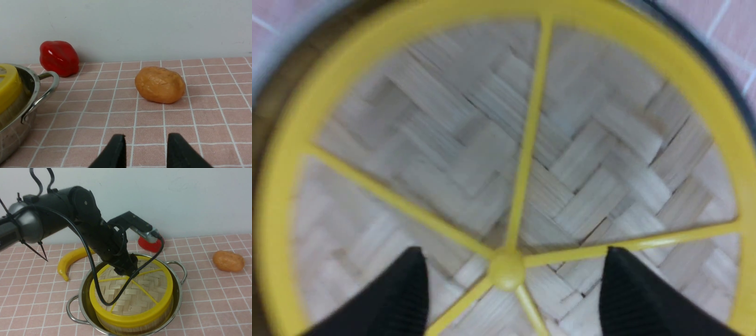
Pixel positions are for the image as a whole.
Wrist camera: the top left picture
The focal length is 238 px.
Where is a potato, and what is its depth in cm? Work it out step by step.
Pixel: (160, 84)
Endpoints: (134, 79), (185, 91)
Size in the image = √((185 - 134)² + (91 - 79)²) = 52 px
True size ≈ 9.0 cm
Distance from the camera = focal length × true size / size in the image = 238 × 9.0 / 52 = 41.2 cm
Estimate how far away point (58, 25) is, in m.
0.55
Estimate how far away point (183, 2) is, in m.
0.50
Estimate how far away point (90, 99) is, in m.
0.45
